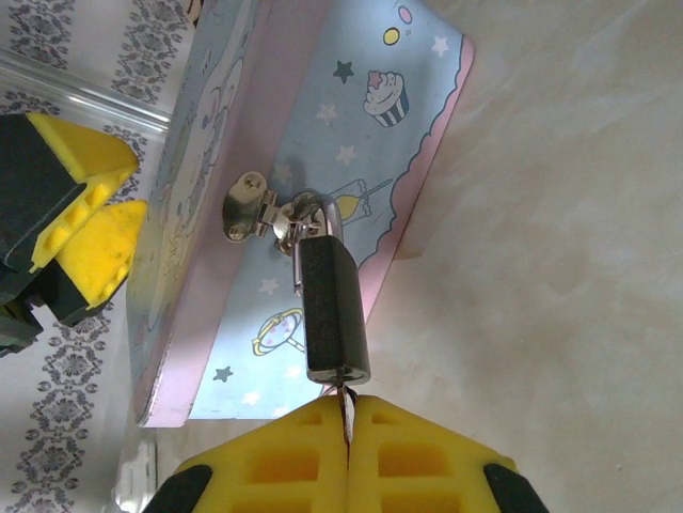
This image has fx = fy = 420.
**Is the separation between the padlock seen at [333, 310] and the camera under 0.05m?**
no

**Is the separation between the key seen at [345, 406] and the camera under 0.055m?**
no

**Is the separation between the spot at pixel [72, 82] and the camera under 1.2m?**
yes

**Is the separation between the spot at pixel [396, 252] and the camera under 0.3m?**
yes

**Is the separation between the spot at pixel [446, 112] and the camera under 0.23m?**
yes

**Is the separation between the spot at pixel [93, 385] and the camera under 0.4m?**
no

